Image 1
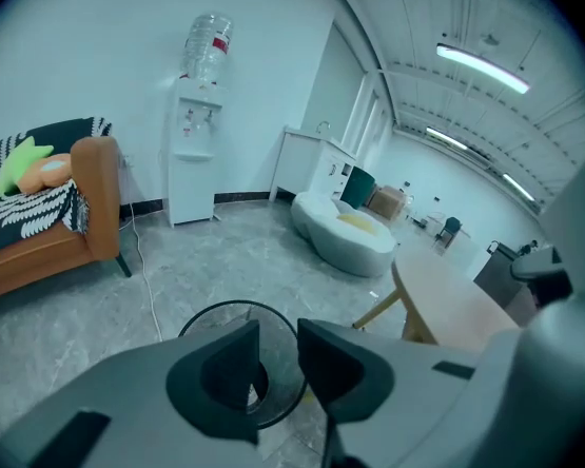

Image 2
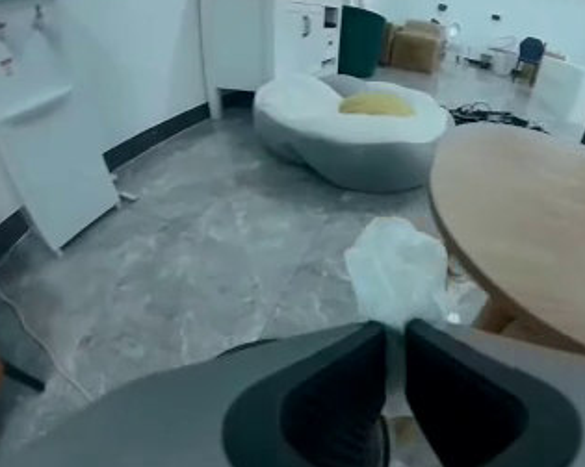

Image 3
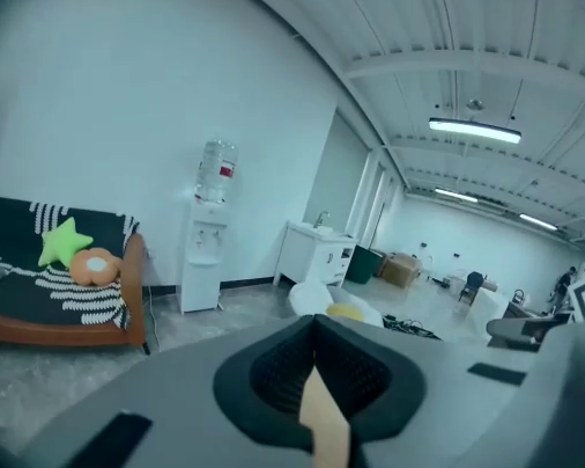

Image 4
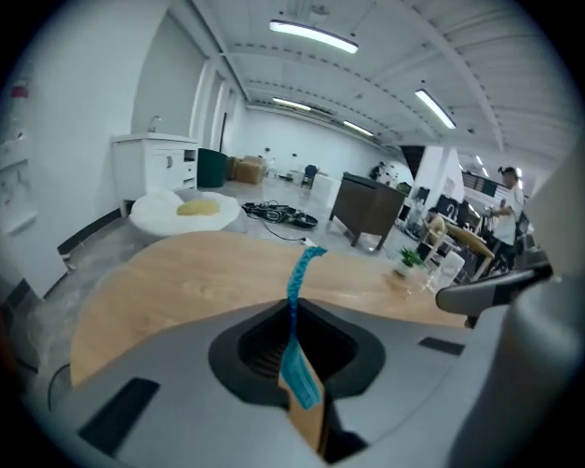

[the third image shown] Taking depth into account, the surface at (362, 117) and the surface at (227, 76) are 219 centimetres apart.
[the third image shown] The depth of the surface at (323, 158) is 228 centimetres.
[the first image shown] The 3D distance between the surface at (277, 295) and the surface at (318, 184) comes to 123 centimetres.
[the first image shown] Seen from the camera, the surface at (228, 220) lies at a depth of 111 centimetres.
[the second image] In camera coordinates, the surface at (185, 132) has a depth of 151 centimetres.
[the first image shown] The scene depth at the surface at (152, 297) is 44 centimetres.
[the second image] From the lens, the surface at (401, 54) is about 292 centimetres away.
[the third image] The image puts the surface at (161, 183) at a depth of 108 centimetres.
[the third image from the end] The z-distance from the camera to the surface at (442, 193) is 26 centimetres.
